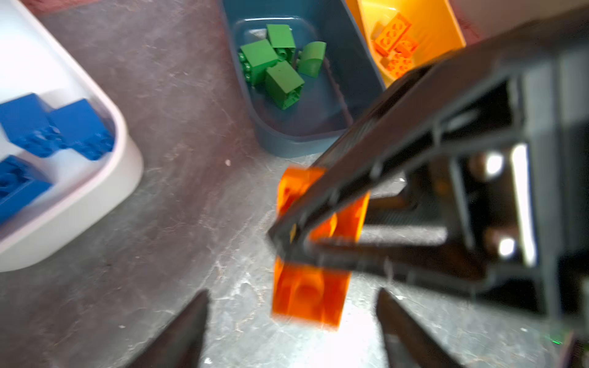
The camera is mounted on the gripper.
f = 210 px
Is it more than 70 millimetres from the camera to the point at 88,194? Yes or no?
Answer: Yes.
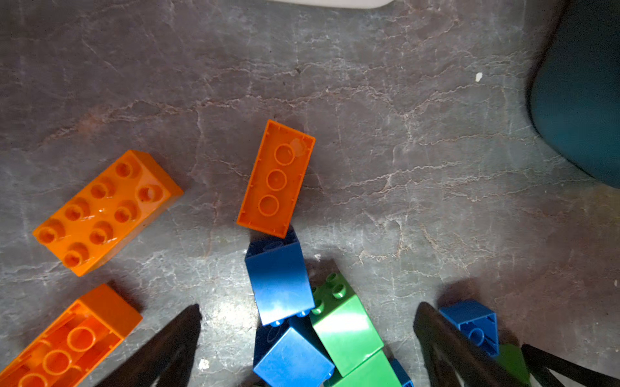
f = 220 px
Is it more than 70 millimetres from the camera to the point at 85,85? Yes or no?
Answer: Yes.
